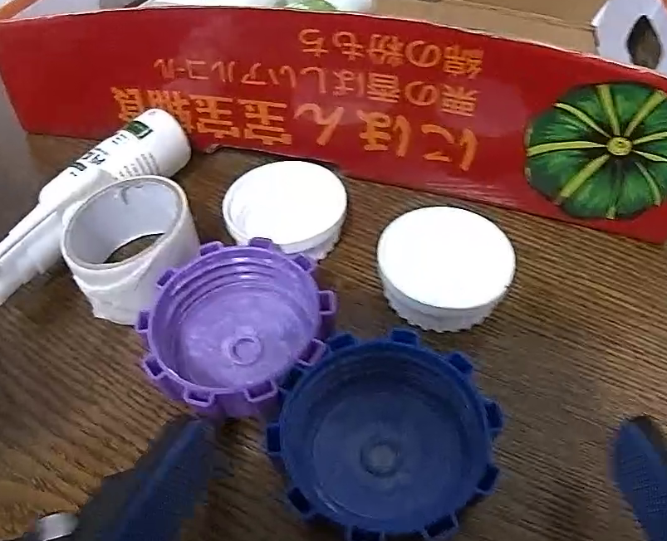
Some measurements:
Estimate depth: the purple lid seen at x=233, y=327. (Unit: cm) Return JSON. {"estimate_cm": 13.8}
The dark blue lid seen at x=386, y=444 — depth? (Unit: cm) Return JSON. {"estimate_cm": 12.4}
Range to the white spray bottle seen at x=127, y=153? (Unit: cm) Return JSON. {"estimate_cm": 17.4}
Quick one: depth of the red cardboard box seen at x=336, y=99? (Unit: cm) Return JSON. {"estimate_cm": 16.7}
